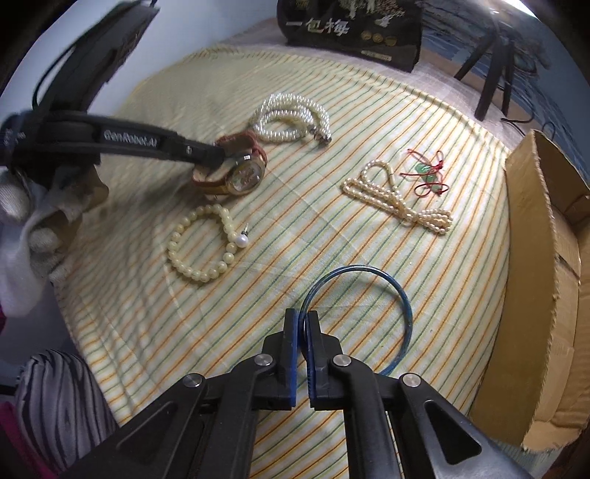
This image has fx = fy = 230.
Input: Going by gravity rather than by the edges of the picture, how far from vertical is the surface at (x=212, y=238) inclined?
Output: about 90 deg
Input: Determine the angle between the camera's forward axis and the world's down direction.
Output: about 23 deg
